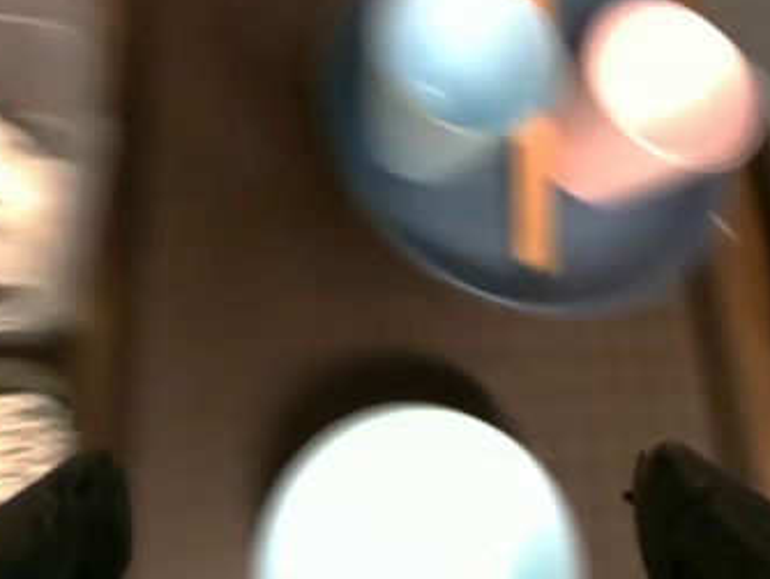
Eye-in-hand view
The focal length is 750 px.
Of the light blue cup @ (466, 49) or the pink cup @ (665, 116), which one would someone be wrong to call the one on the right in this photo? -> the light blue cup
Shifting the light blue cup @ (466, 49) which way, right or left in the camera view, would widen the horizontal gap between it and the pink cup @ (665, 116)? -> left
